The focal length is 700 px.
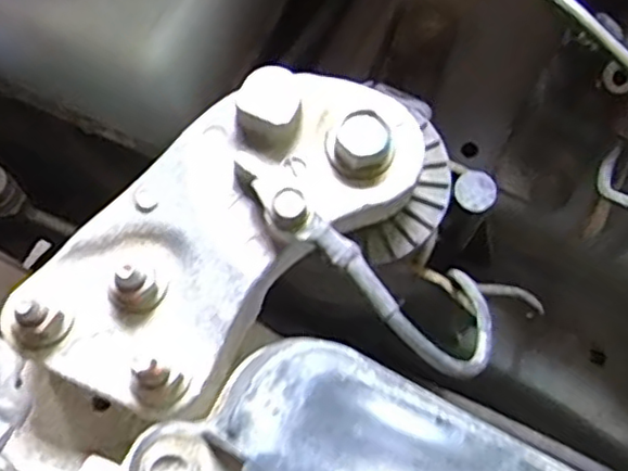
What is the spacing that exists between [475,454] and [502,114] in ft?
0.696

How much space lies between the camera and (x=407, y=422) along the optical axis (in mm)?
149

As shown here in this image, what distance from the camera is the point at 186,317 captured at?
227 millimetres

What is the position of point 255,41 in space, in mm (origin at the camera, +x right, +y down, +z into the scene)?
(-31, -103, 374)

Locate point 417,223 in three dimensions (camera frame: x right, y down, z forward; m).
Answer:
(0.038, -0.005, 0.254)

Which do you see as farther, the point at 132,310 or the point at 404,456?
the point at 132,310

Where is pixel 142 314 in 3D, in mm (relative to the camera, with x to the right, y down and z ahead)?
(-55, 25, 227)

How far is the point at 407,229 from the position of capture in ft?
0.835

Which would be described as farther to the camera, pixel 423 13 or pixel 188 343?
pixel 423 13

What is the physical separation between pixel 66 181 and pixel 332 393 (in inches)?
12.16

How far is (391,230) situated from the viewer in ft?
0.831

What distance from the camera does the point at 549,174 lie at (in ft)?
1.063

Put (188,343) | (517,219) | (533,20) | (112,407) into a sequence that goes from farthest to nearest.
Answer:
(517,219) → (533,20) → (112,407) → (188,343)

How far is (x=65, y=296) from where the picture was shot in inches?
9.00

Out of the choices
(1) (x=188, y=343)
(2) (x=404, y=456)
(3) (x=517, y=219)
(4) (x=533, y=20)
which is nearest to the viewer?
(2) (x=404, y=456)

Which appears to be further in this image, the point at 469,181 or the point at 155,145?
the point at 155,145

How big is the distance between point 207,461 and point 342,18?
0.774ft

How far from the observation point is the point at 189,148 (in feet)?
0.773

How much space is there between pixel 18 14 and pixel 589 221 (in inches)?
10.67

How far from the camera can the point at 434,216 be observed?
0.256m

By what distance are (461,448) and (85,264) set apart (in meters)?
0.141

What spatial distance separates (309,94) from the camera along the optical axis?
237 millimetres

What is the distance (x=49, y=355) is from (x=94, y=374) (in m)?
0.016
